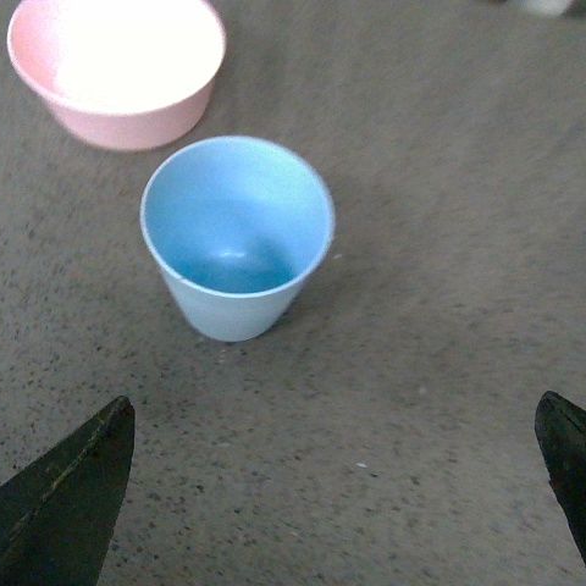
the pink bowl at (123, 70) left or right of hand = Left.
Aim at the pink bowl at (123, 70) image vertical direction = Up.
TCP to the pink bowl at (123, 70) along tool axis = 0.29 m.
